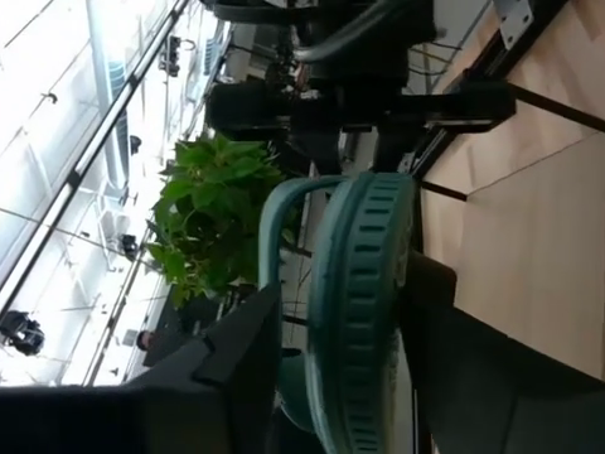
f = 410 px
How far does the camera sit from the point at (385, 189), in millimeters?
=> roughly 114 millimeters
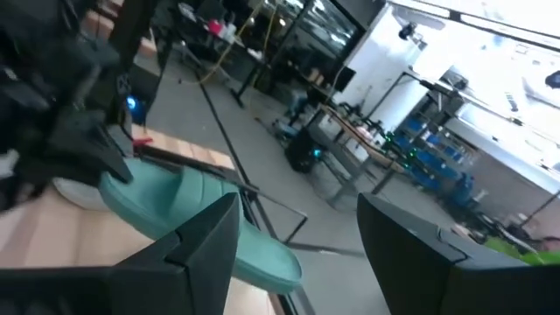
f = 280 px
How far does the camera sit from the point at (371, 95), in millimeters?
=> roughly 5252 millimeters
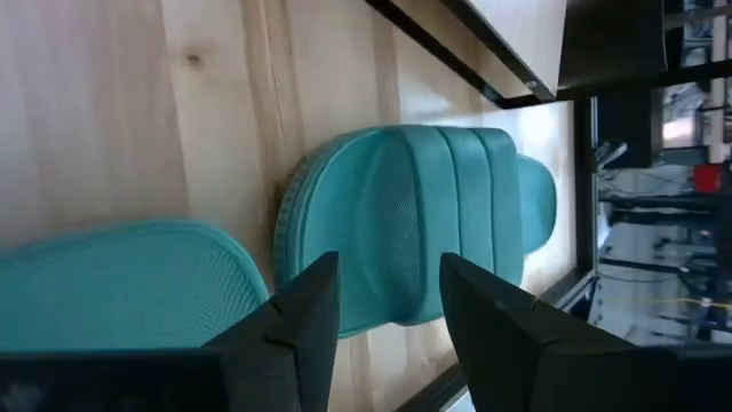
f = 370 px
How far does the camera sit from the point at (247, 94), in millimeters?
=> roughly 163 millimeters
